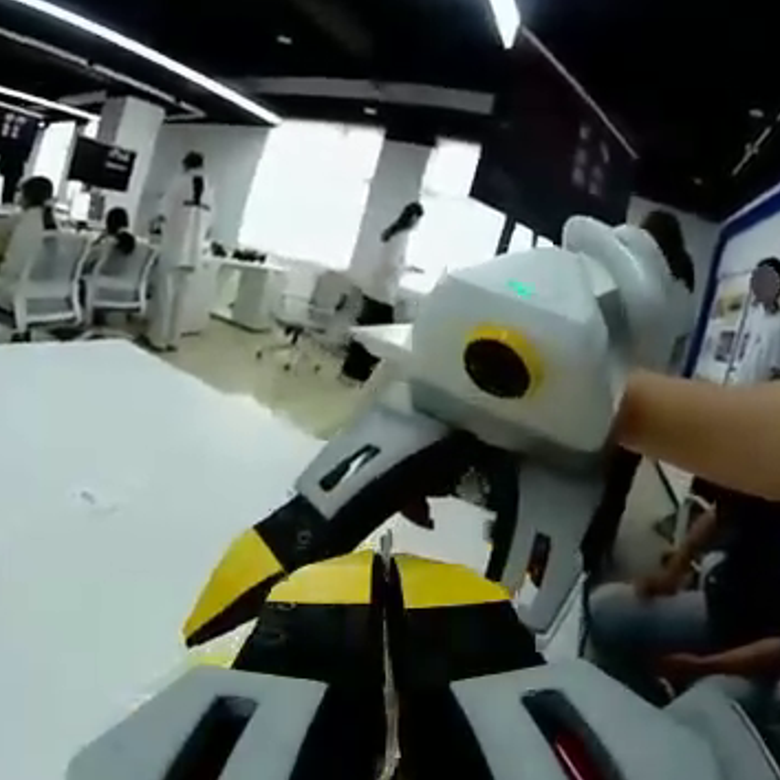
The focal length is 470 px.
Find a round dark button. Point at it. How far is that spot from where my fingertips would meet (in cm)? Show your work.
Where the fingertips would meet: pixel (376, 515), depth ≈ 12.4 cm
Round dark button: pixel (496, 369), depth ≈ 13.7 cm
Forward = object depth - fingertip depth = 13.7 - 12.4 = 1.3 cm
Right of the fingertips ≈ 3.6 cm
Down from the fingertips ≈ -4.1 cm
Distance = sqrt(forward^2 + right^2 + down^2) = sqrt(1.3^2 + 3.6^2 + (-4.1)^2) = 5.6 cm
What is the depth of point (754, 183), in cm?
292.0
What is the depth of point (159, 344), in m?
3.52
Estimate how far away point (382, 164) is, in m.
5.18
